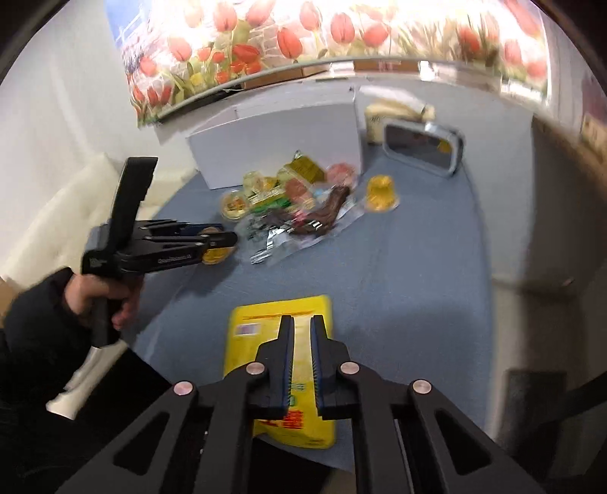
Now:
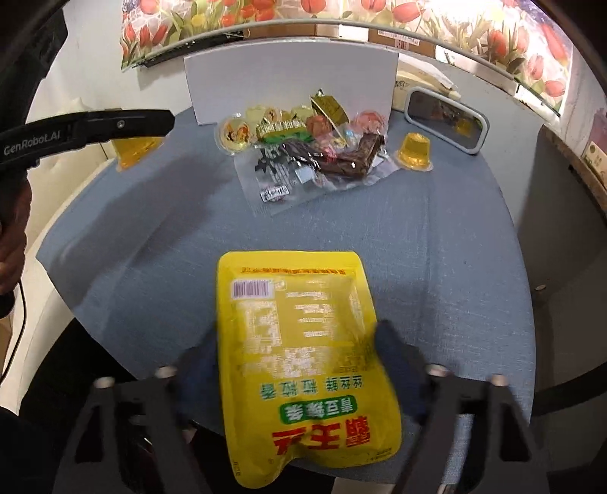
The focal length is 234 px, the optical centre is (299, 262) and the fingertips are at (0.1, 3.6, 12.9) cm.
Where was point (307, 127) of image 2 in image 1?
[285, 192]
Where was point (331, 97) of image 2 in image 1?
[305, 158]
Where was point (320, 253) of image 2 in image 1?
[292, 301]
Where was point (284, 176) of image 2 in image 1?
[266, 241]
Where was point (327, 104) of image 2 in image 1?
[301, 167]
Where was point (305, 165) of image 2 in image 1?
[280, 231]
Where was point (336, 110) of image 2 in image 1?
[310, 169]
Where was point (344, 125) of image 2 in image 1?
[315, 185]
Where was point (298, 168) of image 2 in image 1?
[274, 235]
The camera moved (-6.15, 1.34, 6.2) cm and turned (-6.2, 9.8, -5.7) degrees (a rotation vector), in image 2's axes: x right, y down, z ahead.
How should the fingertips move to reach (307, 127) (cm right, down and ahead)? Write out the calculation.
Same point in image 1: (285, 192)
Lens distortion: noticeable, but triangulation still works here
With the camera's turn undone = (285, 192) rotated by (6.2, -9.8, 5.7) degrees = (252, 158)
Parallax in x = 252 - 307 = -55 px
Pixels from centre = 252 - 299 = -47 px
Depth = (focal length * move right - pixels from centre * move ahead) / parallax = (234 * (-6.15) - (-47) * 6.2) / (-55) = (-1439.1 - (-291.4)) / (-55) = -1147.7 / (-55) = 20.9 cm
Right of the camera: about 0.8 cm
Down from the camera: about -13.7 cm
Offset = (right, down, depth) - fingertips = (0.8, -13.7, 20.9) - (0.1, 3.6, 12.9) = (0.7, -17.3, 8.0) cm
Between the fingers? no
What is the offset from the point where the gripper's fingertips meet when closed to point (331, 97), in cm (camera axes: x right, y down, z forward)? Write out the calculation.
Same point in image 1: (305, 158)
Lens distortion: too large to triangulate
Depth: about 22.0 cm
Right of the camera: about 3.7 cm
Down from the camera: about -19.1 cm
Offset = (right, down, depth) - fingertips = (3.7, -19.1, 22.0) - (0.1, 3.6, 12.9) = (3.6, -22.7, 9.1) cm
Between the fingers? no
